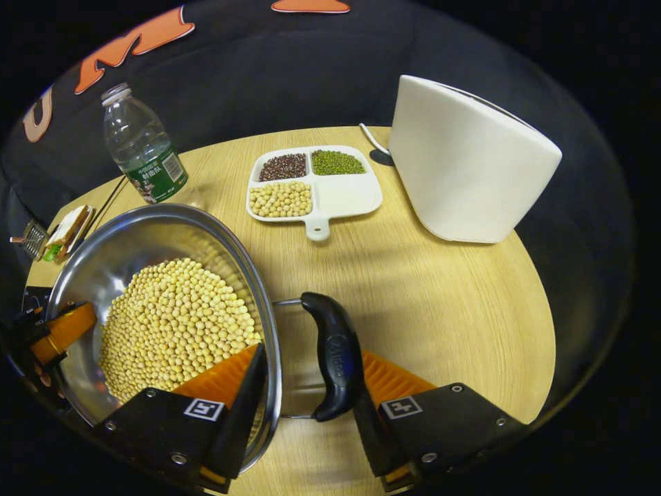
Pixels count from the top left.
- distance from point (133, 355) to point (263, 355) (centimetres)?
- Just about 14.9 centimetres.
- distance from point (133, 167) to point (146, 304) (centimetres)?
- Just about 15.6 centimetres.
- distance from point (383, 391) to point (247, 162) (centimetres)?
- Just about 36.9 centimetres.
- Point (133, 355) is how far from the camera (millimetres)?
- Estimated at 120 millimetres.
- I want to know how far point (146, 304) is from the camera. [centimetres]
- The camera is 15.2 centimetres from point (146, 304).
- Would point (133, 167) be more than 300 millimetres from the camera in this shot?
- no
